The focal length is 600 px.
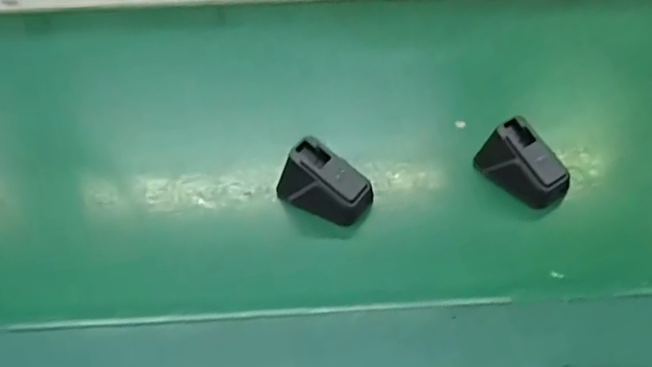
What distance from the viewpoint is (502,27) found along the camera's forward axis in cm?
125.0

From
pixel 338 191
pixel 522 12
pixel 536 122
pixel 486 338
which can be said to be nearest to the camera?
pixel 486 338

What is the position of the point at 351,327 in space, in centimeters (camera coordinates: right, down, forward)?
(1.6, 9.2, 38.4)

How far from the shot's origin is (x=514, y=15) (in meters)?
1.227

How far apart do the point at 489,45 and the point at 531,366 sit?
3.384 ft

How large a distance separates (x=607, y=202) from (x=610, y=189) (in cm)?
3.7

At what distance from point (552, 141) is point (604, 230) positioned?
0.862 ft

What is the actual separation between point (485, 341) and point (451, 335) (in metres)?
0.021

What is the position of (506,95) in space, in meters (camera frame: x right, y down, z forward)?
(0.403, -0.197, 1.341)

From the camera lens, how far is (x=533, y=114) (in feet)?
4.431

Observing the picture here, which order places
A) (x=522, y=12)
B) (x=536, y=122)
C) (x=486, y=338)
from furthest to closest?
(x=536, y=122)
(x=522, y=12)
(x=486, y=338)

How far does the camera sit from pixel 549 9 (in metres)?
1.183

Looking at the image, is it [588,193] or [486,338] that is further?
[588,193]

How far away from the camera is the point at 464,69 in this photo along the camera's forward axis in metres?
1.344

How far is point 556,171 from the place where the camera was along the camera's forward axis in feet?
1.485

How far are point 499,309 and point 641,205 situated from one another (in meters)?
1.143

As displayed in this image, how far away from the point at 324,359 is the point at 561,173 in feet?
0.750

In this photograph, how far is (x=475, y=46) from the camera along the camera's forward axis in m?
1.299

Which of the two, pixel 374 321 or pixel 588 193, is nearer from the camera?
pixel 374 321

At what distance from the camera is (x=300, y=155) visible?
0.444 meters

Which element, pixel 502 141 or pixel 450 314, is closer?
pixel 450 314

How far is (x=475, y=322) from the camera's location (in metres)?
0.376

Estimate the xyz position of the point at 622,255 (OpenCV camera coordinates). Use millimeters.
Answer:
(710, 171, 1437)
